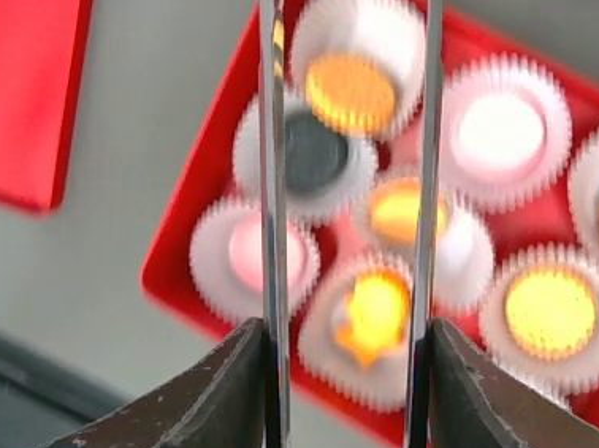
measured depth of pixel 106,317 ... 42.6 centimeters.
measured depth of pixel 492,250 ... 31.0 centimeters.
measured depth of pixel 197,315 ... 34.5 centimeters.
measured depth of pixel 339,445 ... 38.6 centimeters.
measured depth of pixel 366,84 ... 32.4 centimeters.
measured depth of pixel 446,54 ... 32.3 centimeters.
